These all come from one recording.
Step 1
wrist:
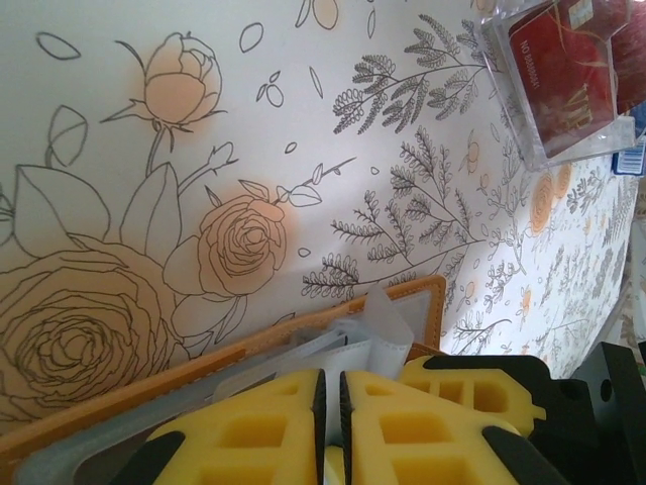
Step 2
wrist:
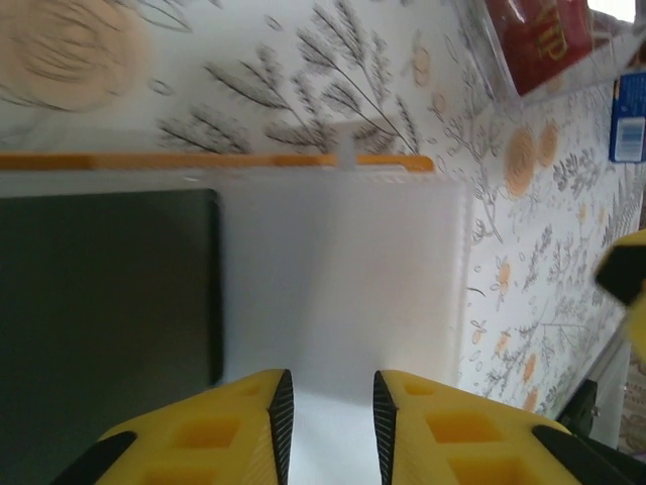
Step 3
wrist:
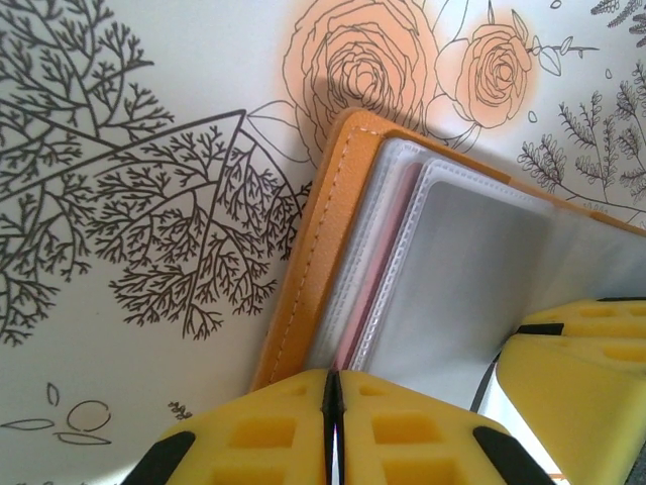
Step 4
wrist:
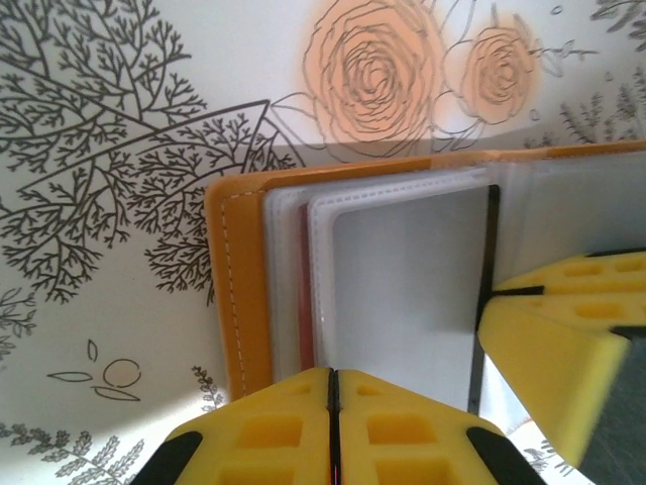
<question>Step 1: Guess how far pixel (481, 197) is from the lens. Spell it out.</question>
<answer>Nineteen centimetres.</answer>
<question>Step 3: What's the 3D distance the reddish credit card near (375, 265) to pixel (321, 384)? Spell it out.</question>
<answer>Three centimetres.</answer>
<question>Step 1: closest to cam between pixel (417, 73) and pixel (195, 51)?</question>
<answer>Pixel (195, 51).</answer>
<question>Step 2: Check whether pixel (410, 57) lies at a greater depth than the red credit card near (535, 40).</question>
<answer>No.</answer>
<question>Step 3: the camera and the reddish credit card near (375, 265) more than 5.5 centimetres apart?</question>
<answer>Yes.</answer>
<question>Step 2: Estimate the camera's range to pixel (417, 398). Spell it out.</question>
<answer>Seven centimetres.</answer>
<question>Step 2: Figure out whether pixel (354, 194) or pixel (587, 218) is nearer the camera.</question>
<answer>Pixel (354, 194).</answer>
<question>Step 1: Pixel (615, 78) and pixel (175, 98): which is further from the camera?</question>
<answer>Pixel (615, 78).</answer>
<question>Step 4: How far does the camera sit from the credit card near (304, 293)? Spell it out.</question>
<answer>Nine centimetres.</answer>
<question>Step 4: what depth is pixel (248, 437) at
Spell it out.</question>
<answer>Seven centimetres.</answer>
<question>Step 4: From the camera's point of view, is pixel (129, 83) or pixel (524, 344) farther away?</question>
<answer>Pixel (524, 344).</answer>
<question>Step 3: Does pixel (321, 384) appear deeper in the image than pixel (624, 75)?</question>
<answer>No.</answer>
